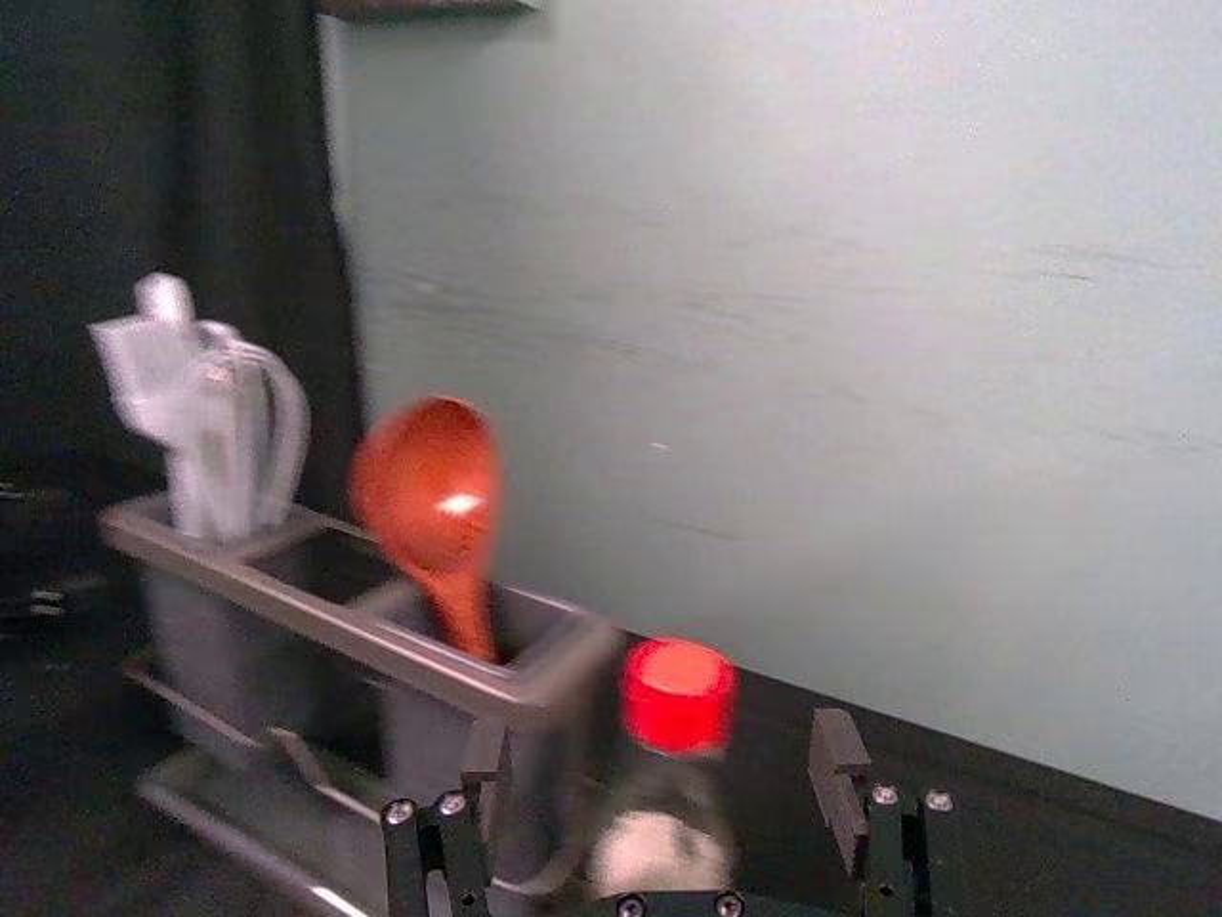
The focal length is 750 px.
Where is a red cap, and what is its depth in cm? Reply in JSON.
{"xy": [676, 679], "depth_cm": 23.2}
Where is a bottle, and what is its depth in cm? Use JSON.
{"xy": [663, 839], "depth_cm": 24.6}
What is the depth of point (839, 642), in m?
0.816
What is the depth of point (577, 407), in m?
0.874
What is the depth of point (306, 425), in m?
0.978
